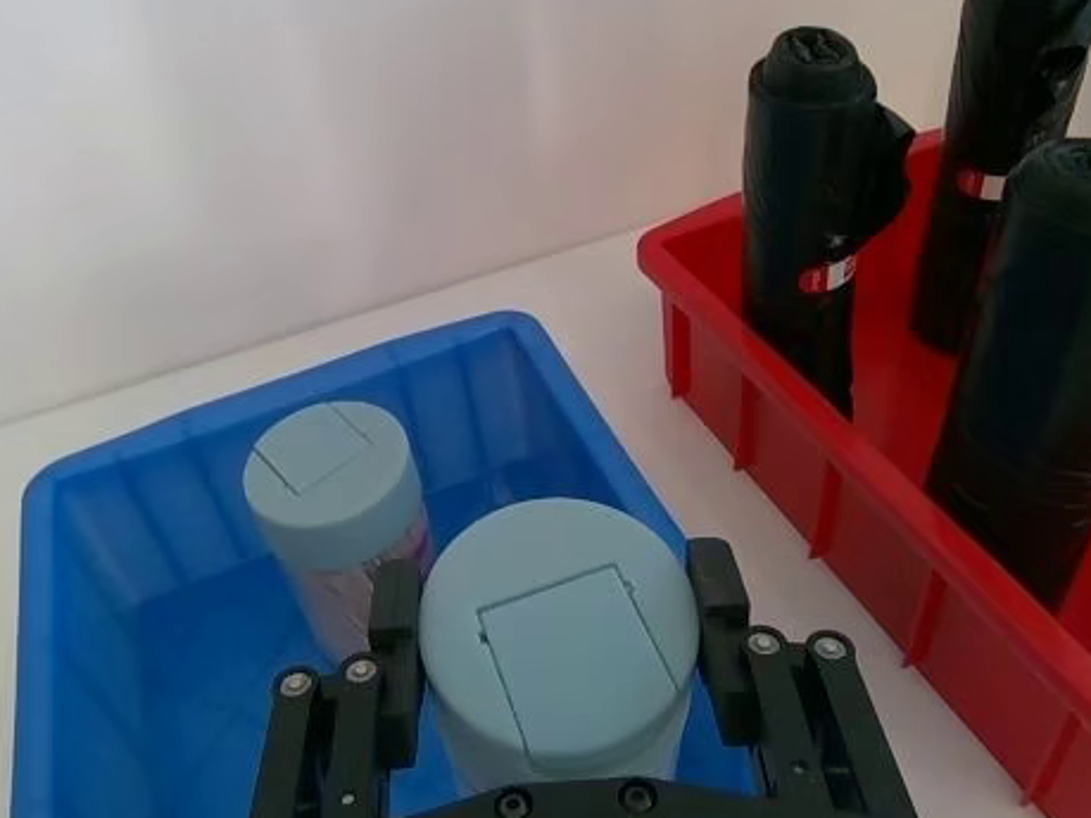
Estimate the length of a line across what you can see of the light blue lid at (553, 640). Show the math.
Actual size ≈ 4.8 cm
Edges: (421, 649), (697, 631)
Size in the image = √((697 - 421)² + (649 - 631)²) = 277 px
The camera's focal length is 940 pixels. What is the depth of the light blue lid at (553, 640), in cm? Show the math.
Depth = focal length × actual size / size in the image = 940 × 4.8 / 277 = 16.3 cm
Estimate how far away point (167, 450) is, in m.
0.306
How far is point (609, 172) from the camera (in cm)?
46.9
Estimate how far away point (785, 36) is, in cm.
28.2
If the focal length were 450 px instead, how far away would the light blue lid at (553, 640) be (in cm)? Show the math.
Depth = focal length × actual size / size in the image = 450 × 4.8 / 277 = 7.8 cm
